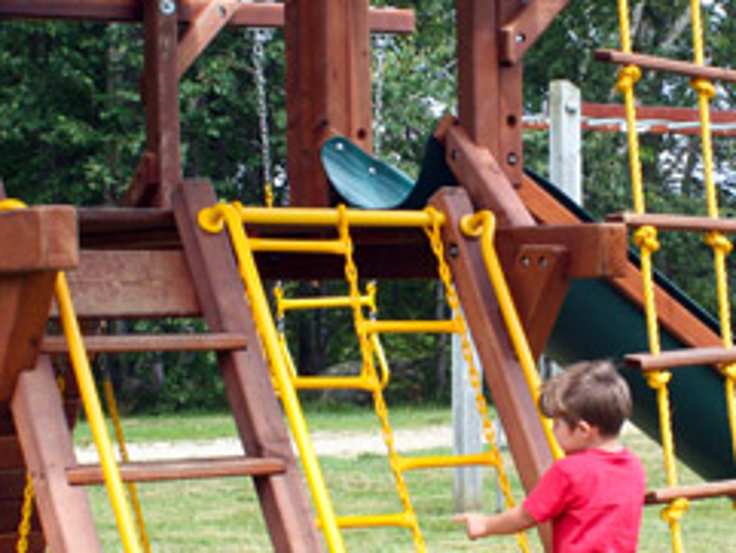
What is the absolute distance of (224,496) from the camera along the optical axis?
1471 cm

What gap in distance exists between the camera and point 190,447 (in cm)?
1740

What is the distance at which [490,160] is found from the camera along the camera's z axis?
6019 mm

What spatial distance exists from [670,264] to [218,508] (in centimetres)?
1825

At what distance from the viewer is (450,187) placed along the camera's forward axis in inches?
238

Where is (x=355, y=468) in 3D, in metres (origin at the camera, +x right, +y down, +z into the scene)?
(-0.09, 1.54, 15.38)

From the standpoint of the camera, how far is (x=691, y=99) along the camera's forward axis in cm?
3025

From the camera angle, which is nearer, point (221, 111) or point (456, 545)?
point (456, 545)

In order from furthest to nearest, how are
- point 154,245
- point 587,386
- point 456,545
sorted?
point 456,545
point 154,245
point 587,386

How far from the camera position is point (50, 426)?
502cm

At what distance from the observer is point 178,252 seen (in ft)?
18.8

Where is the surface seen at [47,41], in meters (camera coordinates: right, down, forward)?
(-4.16, -3.07, 25.40)

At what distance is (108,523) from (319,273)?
19.6 ft

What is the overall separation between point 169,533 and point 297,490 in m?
7.31

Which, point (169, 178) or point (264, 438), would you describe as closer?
point (264, 438)

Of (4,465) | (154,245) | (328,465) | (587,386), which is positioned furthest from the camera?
(328,465)

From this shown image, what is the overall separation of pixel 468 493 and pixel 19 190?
1376 centimetres

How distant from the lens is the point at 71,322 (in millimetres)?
5023

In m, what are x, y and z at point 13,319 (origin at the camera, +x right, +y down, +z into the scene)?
(-0.89, 0.11, 4.93)

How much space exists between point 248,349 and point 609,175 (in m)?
21.2

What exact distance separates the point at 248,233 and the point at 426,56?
1717 cm

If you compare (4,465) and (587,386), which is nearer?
(587,386)

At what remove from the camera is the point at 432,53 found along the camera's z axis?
23.5m
